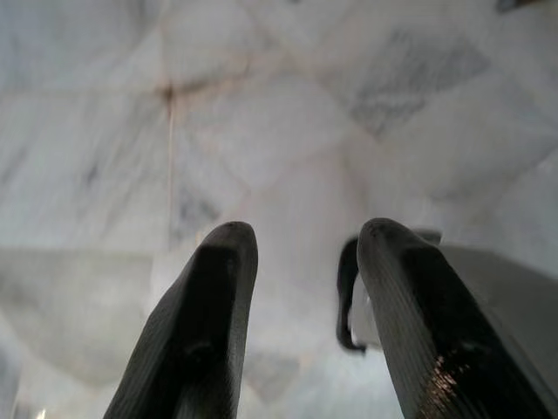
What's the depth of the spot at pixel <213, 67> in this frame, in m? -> Close to 0.716 meters.
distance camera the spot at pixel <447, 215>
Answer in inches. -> Roughly 25.3 inches from the viewpoint.
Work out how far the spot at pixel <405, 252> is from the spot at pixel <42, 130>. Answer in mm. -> Roughly 929 millimeters.
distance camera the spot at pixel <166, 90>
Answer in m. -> I'd say 0.730 meters.
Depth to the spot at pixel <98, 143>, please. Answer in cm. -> It's about 74.3 centimeters away.
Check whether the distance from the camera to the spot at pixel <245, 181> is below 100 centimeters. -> yep
